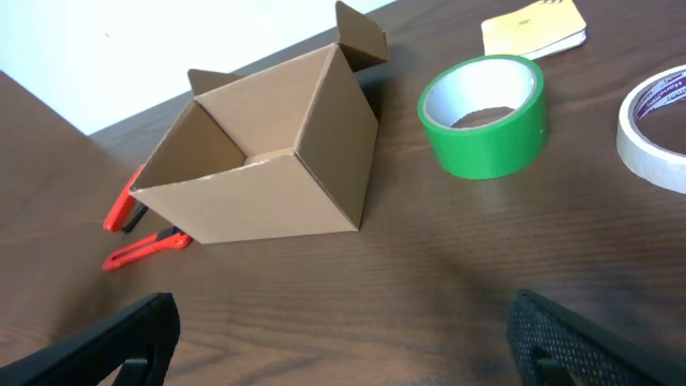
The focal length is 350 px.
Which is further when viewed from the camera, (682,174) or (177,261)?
(177,261)

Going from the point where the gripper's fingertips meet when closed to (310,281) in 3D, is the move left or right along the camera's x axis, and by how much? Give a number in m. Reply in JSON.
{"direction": "left", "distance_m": 0.024}

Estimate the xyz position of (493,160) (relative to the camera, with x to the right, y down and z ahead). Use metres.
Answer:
(0.110, -0.022, 0.249)

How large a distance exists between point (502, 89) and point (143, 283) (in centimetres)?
41.4

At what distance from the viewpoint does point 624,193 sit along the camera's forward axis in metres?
0.213

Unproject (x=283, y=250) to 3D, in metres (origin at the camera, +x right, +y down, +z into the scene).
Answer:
(-0.052, 0.054, 0.318)

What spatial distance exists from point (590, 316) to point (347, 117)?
218 millimetres

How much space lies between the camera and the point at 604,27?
0.307 metres

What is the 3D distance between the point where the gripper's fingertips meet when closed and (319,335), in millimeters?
169

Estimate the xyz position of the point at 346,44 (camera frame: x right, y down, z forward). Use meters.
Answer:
(0.006, -0.135, 0.319)

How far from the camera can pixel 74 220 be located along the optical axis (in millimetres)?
599

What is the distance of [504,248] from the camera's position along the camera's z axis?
22.7 cm

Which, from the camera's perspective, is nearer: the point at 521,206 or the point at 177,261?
the point at 521,206

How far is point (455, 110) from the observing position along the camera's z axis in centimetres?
30.7

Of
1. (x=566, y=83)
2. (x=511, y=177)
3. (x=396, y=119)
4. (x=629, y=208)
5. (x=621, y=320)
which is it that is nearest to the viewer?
(x=621, y=320)

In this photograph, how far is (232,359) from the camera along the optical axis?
271 mm

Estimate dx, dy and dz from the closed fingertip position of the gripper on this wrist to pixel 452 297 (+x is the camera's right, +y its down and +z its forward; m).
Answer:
(0.073, 0.033, 0.128)

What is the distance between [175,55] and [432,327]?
0.715m

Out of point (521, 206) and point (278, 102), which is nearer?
point (521, 206)

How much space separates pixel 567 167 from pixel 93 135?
105.5cm

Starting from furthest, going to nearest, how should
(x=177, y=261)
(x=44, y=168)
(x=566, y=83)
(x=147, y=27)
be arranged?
(x=44, y=168)
(x=147, y=27)
(x=177, y=261)
(x=566, y=83)

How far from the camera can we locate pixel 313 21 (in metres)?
0.596

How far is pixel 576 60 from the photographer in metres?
0.298

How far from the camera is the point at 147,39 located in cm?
67.8

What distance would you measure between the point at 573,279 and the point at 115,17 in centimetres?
81.5

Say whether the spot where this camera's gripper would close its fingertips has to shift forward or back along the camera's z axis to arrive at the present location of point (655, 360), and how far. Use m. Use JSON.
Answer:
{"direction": "back", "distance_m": 0.037}

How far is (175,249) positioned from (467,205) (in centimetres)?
32.3
